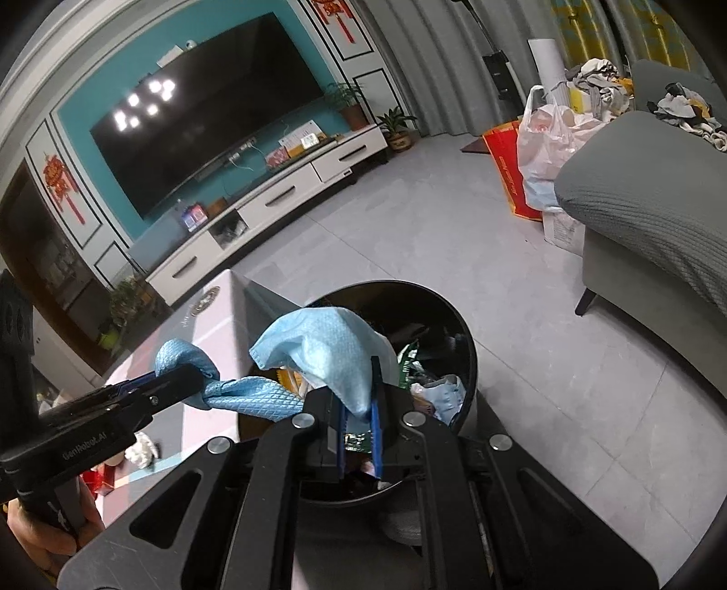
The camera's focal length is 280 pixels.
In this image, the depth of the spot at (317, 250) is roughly 142.3 centimeters.
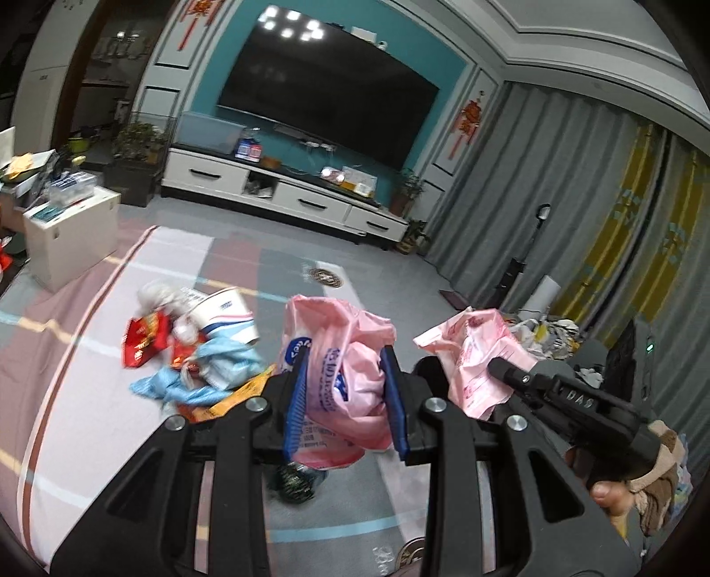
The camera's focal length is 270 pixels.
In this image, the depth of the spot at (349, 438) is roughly 10.7 centimeters.
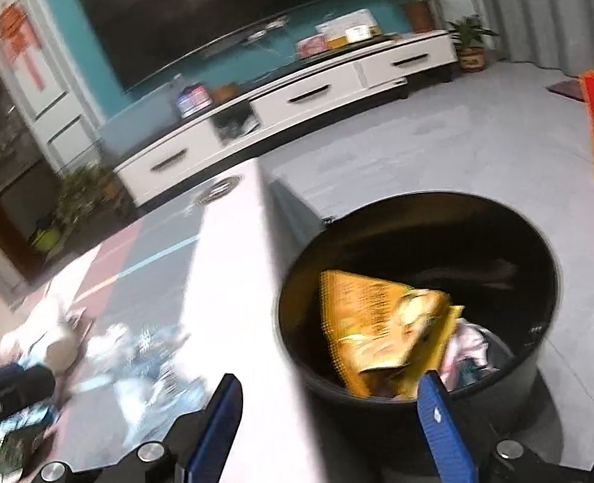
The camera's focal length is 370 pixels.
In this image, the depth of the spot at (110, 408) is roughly 29.3 centimeters.
